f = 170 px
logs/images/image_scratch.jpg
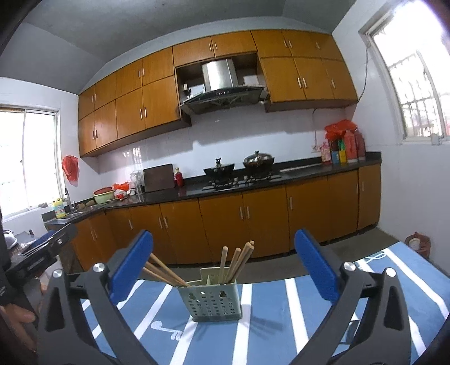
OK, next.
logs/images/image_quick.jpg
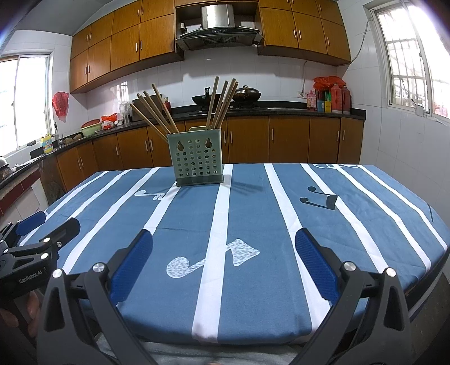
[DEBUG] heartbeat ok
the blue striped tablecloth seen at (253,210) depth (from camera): 0.33 m
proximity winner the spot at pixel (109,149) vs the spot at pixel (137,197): The spot at pixel (137,197)
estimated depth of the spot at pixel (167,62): 1.60 m
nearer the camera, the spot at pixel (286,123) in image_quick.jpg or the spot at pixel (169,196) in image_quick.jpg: The spot at pixel (169,196) in image_quick.jpg
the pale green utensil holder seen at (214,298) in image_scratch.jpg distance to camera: 0.32 m
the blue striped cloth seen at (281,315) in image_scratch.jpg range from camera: 0.32 m
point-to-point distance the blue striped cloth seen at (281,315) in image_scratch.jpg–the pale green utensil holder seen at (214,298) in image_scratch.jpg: 0.18 m
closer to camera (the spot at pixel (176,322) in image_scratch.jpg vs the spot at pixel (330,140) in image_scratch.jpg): The spot at pixel (176,322) in image_scratch.jpg
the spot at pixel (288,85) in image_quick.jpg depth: 1.76 m
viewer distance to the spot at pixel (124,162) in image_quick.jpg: 1.60 m
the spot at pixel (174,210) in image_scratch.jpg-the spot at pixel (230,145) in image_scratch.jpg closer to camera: The spot at pixel (174,210) in image_scratch.jpg
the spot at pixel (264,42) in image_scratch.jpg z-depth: 1.37 m
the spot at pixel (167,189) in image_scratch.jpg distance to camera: 1.99 m
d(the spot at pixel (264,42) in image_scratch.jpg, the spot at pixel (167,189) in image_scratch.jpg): 2.04 m
